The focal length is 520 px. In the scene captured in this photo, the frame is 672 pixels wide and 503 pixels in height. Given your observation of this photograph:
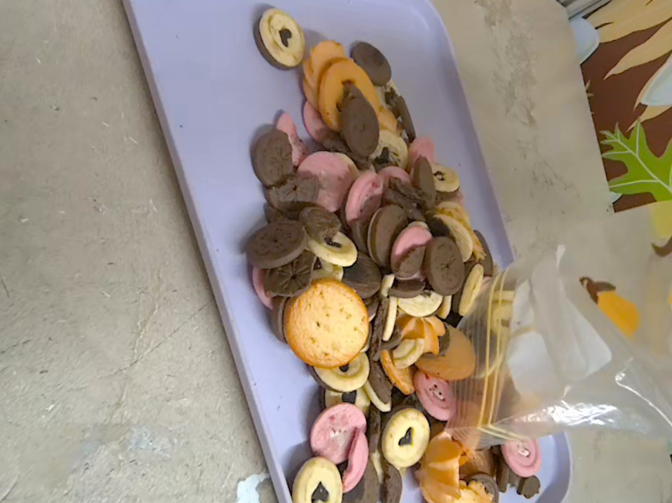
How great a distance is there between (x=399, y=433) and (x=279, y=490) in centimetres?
7.9

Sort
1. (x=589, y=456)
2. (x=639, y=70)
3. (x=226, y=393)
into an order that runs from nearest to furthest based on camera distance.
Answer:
1. (x=226, y=393)
2. (x=589, y=456)
3. (x=639, y=70)

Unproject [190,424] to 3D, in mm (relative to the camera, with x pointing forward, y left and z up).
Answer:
(219, 62, -70)

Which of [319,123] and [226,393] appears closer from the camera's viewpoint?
[226,393]

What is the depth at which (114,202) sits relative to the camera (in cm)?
22.0

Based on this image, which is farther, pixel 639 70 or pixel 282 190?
pixel 639 70

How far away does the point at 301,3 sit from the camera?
1.079 feet

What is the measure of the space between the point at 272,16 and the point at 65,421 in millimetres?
219

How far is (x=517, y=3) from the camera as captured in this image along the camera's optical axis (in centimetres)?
58.6

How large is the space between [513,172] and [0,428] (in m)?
0.44

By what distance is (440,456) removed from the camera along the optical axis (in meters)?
0.29

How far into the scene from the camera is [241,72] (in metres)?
0.28

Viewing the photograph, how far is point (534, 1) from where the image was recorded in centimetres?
61.8

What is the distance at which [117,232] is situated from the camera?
0.715 ft

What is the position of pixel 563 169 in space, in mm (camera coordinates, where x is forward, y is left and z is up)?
(570, -243, 80)

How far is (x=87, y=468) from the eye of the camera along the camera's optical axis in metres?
0.19

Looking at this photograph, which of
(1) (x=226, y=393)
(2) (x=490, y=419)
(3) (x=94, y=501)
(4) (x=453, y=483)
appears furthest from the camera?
(4) (x=453, y=483)

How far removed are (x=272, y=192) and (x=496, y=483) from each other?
217mm

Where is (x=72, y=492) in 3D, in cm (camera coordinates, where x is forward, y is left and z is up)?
(18.3, 9.5, -8.2)

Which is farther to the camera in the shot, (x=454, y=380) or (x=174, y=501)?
(x=454, y=380)

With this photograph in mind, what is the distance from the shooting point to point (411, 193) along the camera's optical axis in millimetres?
304

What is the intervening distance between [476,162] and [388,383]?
0.21 m

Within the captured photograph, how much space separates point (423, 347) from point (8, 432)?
196 mm
